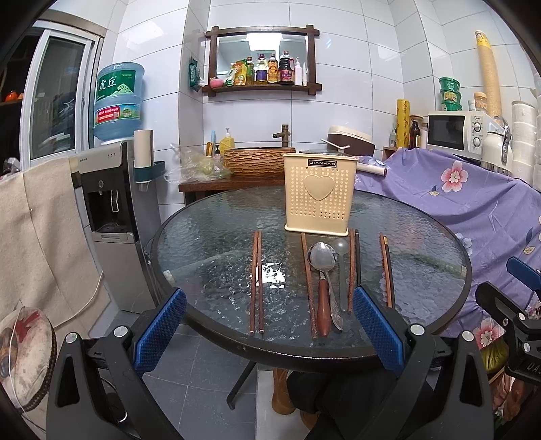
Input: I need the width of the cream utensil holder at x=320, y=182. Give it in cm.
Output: 13.0 cm.
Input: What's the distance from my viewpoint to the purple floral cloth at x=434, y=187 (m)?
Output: 0.748 m.
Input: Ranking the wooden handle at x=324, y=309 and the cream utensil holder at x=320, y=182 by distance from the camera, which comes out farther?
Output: The cream utensil holder.
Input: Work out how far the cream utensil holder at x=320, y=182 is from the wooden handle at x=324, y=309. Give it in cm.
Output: 24.1 cm.
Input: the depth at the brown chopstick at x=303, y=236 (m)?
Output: 0.399 m.
